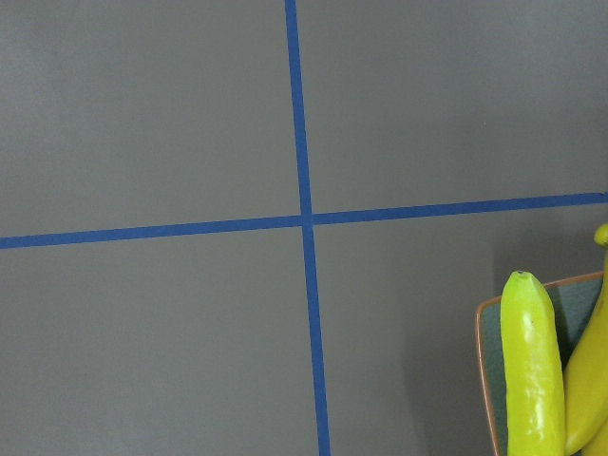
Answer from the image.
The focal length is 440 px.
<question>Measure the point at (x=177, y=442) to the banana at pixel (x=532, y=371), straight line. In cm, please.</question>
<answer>I get 30.1cm.</answer>
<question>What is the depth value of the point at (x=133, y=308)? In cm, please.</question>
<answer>Roughly 39.8cm from the viewpoint.</answer>
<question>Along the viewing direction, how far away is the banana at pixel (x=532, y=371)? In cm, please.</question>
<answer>Roughly 31.5cm.</answer>
